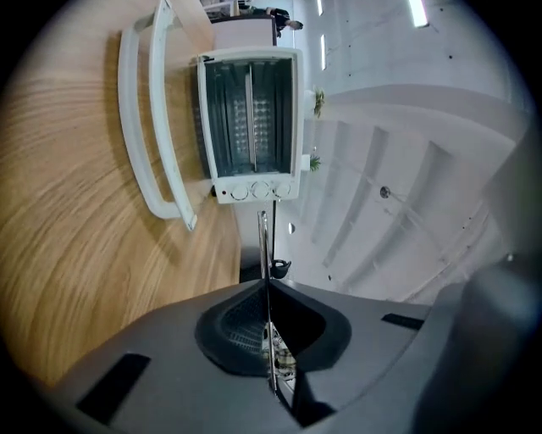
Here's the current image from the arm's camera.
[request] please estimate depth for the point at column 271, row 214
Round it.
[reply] About 0.8 m from the camera.
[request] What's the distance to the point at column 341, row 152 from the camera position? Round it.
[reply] Maybe 3.4 m.
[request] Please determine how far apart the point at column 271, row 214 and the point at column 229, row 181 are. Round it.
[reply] About 0.5 m apart.
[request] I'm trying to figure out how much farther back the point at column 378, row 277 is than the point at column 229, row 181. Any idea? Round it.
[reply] Just about 2.0 m.
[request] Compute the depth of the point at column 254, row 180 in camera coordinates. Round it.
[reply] 0.3 m or so.
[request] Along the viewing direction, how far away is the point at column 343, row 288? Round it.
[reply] About 3.9 m from the camera.
